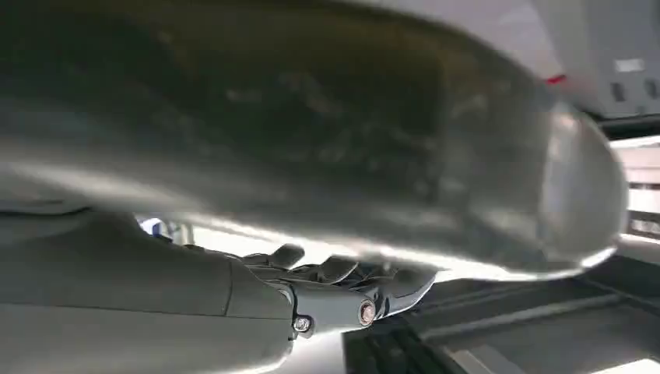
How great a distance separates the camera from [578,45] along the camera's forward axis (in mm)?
821

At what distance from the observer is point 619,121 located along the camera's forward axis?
78.1cm

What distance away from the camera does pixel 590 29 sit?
2.598 feet

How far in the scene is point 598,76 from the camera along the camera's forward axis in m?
0.79

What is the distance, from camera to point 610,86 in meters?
0.79

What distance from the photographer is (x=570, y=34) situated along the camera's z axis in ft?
2.74
